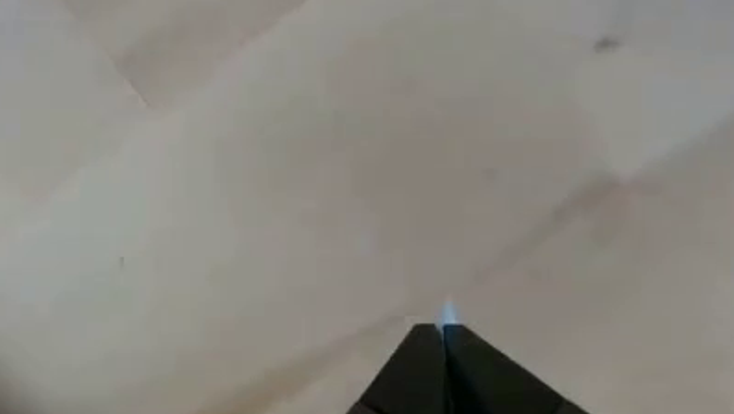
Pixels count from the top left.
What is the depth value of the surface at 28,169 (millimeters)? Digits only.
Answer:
176
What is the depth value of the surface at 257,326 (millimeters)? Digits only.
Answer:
190
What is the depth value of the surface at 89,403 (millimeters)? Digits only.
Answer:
198
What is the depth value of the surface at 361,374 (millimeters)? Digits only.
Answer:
193
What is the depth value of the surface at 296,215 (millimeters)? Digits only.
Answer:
180
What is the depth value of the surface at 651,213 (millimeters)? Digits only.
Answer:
178
